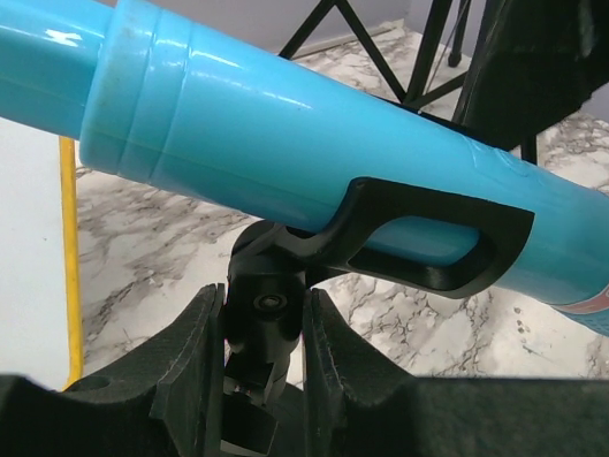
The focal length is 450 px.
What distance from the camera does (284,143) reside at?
0.084 metres

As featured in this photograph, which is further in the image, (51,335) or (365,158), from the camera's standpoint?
(51,335)

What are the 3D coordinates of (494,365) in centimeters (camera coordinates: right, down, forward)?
(13.6, 9.8, 32.4)

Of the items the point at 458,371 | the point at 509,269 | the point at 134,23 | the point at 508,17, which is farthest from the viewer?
the point at 458,371

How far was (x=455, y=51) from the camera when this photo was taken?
25.50 inches

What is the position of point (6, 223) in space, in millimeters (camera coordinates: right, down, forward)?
(-154, -2, 226)

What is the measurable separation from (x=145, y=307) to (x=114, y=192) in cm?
13.7

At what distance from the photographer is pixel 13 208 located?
22.5 centimetres

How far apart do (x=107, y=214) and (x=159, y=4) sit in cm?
26.7

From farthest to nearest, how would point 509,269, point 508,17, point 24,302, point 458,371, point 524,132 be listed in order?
point 458,371, point 24,302, point 524,132, point 508,17, point 509,269

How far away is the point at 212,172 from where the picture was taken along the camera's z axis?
8.6cm

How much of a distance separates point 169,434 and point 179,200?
0.363 m

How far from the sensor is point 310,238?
0.334 feet

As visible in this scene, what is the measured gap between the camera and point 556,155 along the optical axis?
531 mm

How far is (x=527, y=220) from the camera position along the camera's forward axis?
97mm

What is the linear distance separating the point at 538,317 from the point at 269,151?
1.136 feet

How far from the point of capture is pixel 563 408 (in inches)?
1.27

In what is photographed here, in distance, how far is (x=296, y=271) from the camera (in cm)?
11.3

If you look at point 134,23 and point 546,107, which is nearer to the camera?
point 134,23

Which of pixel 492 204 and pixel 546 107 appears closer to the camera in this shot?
pixel 492 204

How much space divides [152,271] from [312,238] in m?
0.279

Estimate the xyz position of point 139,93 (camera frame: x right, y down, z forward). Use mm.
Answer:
(-28, -23, 77)

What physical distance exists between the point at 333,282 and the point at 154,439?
1.005 feet
